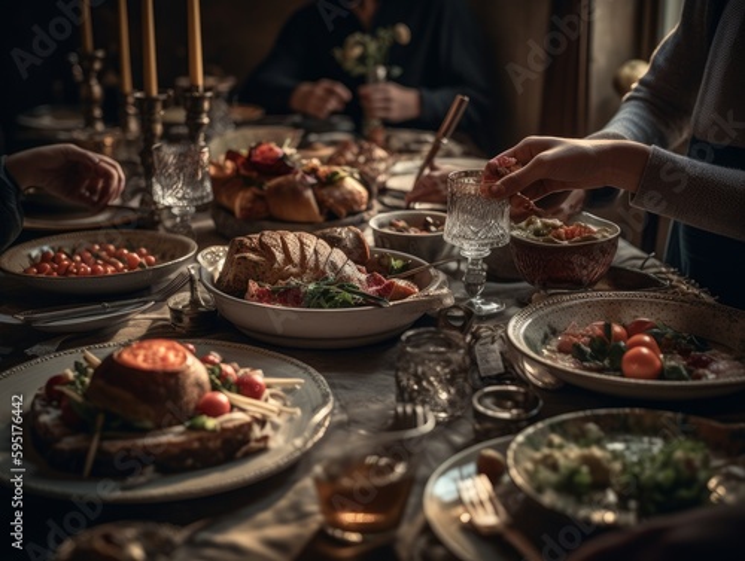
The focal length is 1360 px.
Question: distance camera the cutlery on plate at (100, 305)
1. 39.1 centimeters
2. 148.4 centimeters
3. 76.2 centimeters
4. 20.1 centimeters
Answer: 2.

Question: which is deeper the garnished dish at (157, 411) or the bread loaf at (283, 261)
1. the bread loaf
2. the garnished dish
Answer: 1.

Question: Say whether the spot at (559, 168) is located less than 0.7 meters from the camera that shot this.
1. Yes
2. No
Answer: 2.

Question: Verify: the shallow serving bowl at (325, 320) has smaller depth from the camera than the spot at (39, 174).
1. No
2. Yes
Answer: 2.

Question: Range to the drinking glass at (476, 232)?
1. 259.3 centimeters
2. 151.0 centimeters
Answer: 2.

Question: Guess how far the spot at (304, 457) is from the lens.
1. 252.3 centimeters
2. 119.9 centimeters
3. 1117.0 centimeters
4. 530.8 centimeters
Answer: 2.

